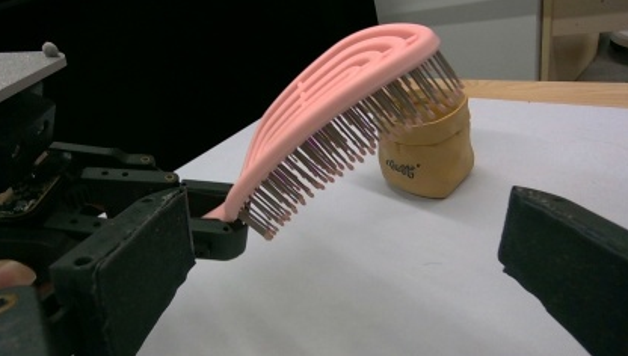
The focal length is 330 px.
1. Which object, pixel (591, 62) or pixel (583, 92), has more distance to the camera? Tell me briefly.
Farther: pixel (591, 62)
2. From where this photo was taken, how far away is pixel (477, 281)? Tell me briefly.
I'd estimate 217 mm.
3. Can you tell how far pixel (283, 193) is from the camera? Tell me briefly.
152 mm from the camera.
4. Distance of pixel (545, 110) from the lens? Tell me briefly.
It's 343 mm away.
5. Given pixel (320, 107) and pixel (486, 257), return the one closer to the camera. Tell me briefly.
Pixel (320, 107).
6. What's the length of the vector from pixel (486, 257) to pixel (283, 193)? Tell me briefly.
~163 mm
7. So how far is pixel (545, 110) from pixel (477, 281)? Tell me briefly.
roughly 232 mm
